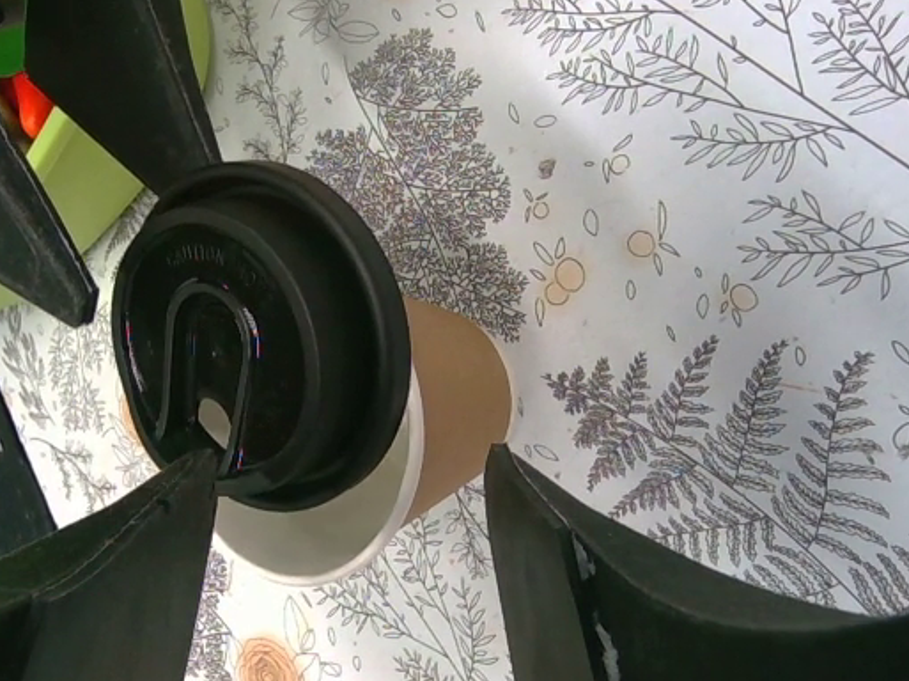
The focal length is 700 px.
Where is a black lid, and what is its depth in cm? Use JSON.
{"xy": [259, 305], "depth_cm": 15.1}
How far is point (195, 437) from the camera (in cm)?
17.8
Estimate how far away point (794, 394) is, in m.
0.195
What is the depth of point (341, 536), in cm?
17.9
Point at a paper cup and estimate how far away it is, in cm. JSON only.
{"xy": [459, 399], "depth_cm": 20.4}
